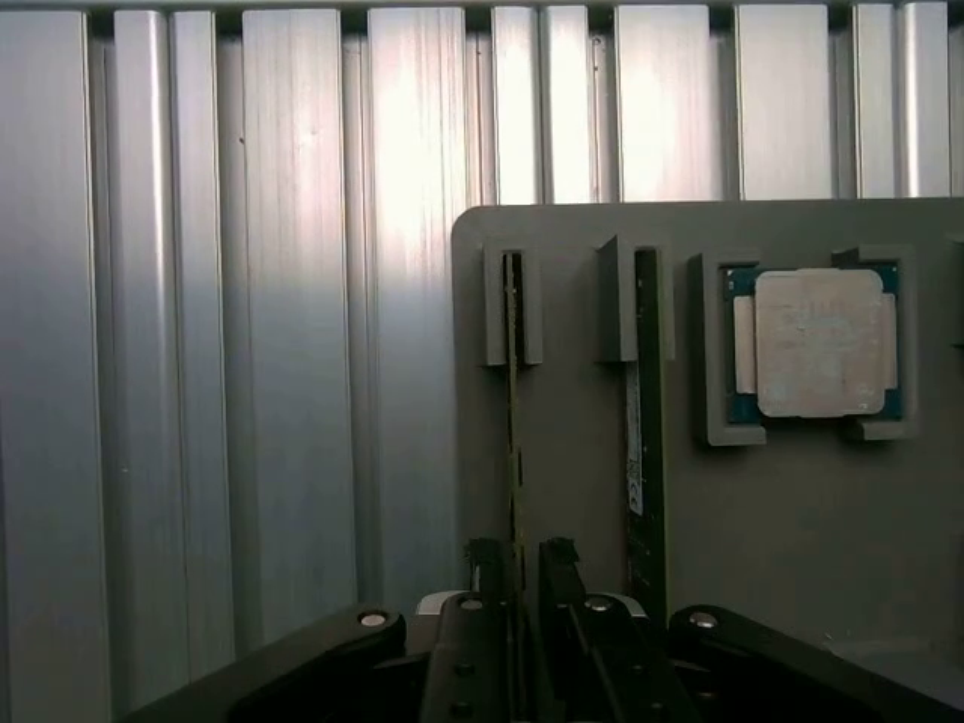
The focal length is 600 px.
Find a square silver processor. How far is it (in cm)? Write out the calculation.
Location: (818, 344)
Edge pixels: (823, 268), (823, 417)
Size in pixels = 417 - 268 = 149 px
Actual size ≈ 4.3 cm
Distance = focal length × actual size / size in pixels = 600 × 4.3 / 149 = 17.3 cm
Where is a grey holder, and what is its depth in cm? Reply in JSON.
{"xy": [799, 514], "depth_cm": 18.4}
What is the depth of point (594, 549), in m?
0.18
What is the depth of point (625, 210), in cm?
18.5
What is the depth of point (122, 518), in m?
0.19
